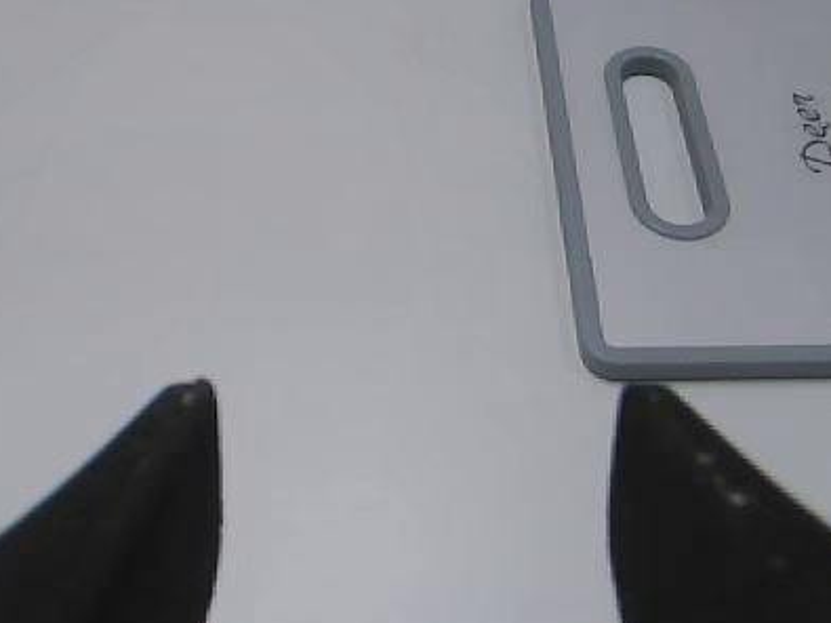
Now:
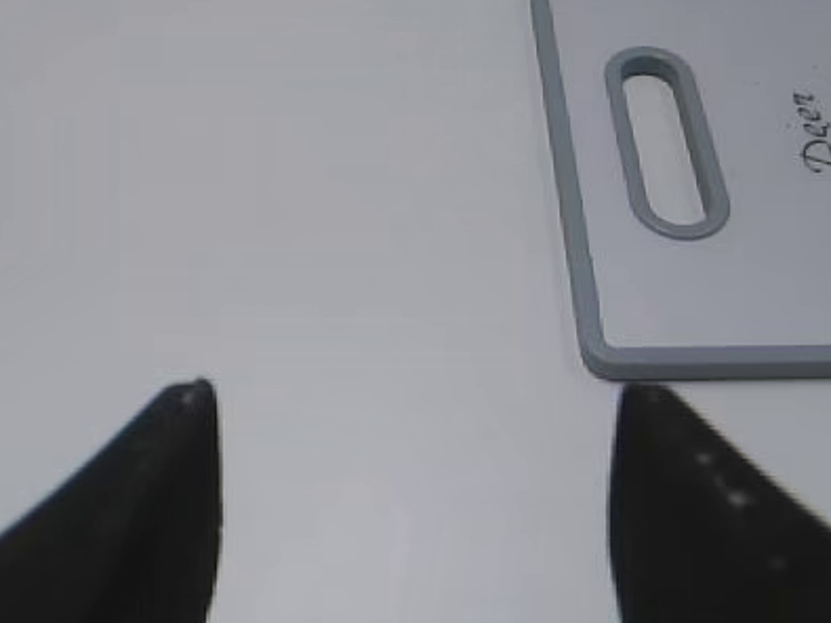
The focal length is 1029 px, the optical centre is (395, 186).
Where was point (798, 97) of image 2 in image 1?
[797, 98]
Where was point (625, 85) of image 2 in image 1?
[625, 85]
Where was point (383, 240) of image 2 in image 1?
[383, 241]
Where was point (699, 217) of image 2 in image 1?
[699, 218]
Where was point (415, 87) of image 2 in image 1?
[415, 87]
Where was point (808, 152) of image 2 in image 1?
[808, 152]
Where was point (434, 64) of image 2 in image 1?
[434, 64]
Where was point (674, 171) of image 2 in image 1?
[673, 171]
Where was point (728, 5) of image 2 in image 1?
[728, 5]
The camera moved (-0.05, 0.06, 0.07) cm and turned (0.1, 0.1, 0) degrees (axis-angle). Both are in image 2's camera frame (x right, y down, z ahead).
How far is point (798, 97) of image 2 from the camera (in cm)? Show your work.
Match in image 1: (797, 98)
Lens distortion: small
With the camera's turn undone = (797, 98) rotated by (-0.1, -0.1, 0) degrees = (795, 100)
Disparity in x = 795 − 798 = -3 px, too small to triangulate
Depth ≈ 45.9 cm
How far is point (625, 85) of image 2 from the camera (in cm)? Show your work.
Match in image 1: (625, 85)
Lens distortion: small
With the camera's turn undone = (625, 85) rotated by (-0.1, -0.1, 0) degrees = (623, 87)
Disparity in x = 623 − 625 = -2 px, too small to triangulate
Depth ≈ 47.7 cm
